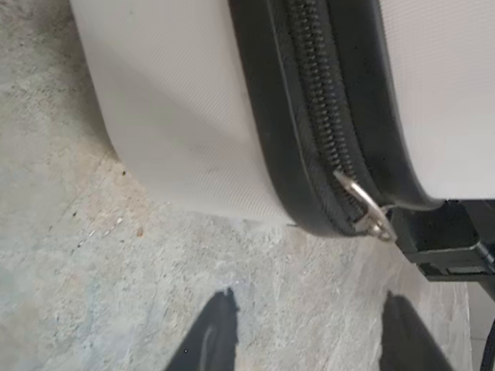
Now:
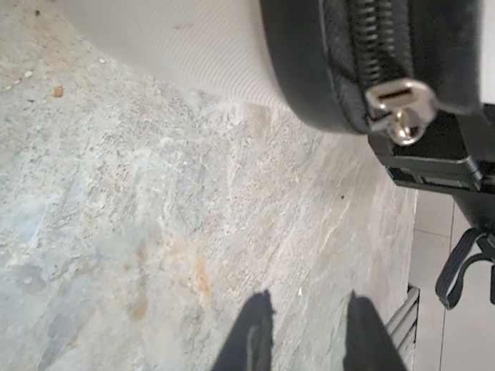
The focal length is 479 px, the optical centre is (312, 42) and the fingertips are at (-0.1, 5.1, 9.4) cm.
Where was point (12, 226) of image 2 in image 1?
[112, 345]
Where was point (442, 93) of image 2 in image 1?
[399, 195]
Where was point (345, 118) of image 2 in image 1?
[332, 223]
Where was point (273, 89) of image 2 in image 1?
[279, 207]
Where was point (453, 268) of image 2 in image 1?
[492, 356]
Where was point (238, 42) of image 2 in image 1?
[252, 175]
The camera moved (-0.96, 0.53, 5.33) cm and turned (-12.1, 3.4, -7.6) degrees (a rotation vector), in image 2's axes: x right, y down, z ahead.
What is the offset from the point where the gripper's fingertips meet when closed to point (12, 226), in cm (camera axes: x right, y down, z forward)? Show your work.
Match in image 1: (112, 345)
Lens distortion: small
With the camera's turn undone = (112, 345) rotated by (12.1, -3.4, 7.6) degrees = (69, 197)
Parallax in x = 69 - 12 = 57 px
Pixels from centre = 69 - 312 = -243 px
Depth = (focal length * move right - pixels from centre * move ahead) / parallax = (479 * (-0.96) - (-243) * 5.33) / 57 = (-459.84 - (-1295.19)) / 57 = 835.35 / 57 = 14.7 cm
Right of the camera ≈ -9.2 cm
Down from the camera ≈ 5.3 cm
Offset = (right, down, depth) - fingertips = (-9.2, 5.3, 14.7) - (-0.1, 5.1, 9.4) = (-9.1, 0.2, 5.3) cm
Between the fingers? no
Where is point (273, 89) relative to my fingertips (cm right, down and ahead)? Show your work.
Match in image 1: (279, 207)
Lens distortion: small, but non-square pixels can throw off triangulation
Estimated depth ≈ 10.6 cm
Right of the camera = (x - centre x) * depth / focal length = (273 - 312) * 10.6 / 479 = -0.9 cm
Down from the camera = (y - centre y) * depth / focal length = (89 - 42) * 10.6 / 479 = 1.0 cm
Offset = (right, down, depth) - fingertips = (-0.9, 1.0, 10.6) - (-0.1, 5.1, 9.4) = (-0.8, -4.1, 1.2) cm
Between the fingers? no
